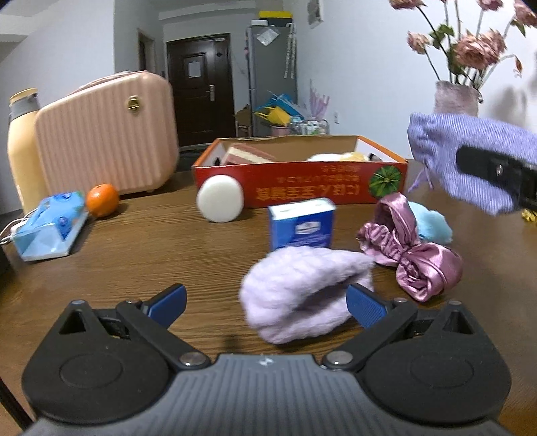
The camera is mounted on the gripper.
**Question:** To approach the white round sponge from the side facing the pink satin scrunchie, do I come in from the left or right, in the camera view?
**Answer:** right

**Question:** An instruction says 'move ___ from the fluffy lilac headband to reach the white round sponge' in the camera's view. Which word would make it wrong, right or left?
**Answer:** right

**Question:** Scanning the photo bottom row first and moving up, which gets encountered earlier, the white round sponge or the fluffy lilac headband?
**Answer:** the fluffy lilac headband

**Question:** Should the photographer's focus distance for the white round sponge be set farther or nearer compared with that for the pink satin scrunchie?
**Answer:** farther

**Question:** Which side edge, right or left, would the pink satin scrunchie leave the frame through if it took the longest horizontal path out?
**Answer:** left

